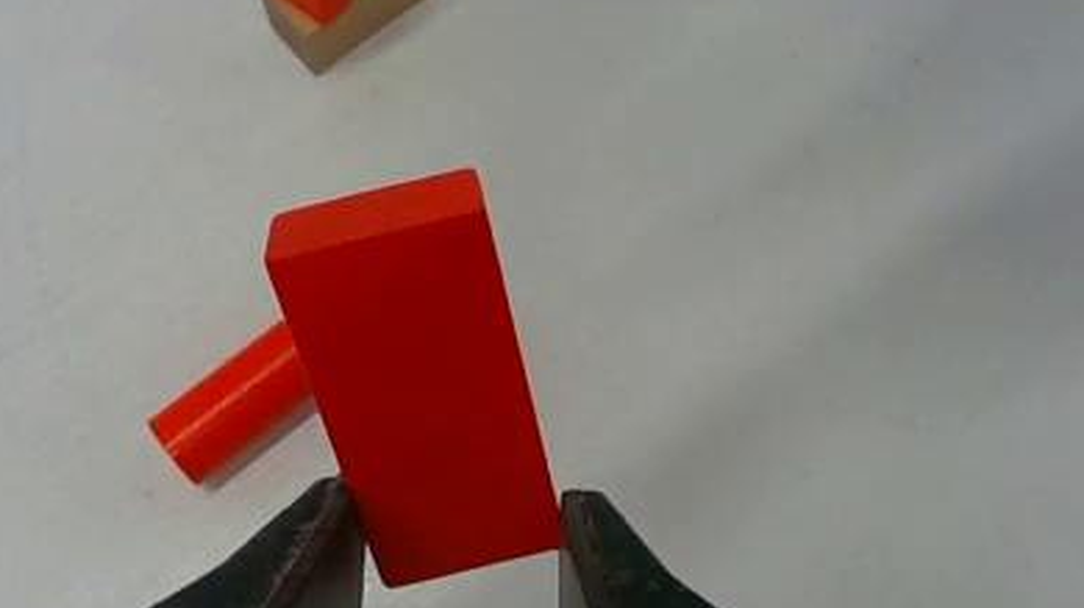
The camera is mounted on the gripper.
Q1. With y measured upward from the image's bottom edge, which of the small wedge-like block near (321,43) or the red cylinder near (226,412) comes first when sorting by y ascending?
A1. the red cylinder

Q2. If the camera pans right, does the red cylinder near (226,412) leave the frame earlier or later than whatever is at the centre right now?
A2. earlier

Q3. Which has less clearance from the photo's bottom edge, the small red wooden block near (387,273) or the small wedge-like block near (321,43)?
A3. the small red wooden block

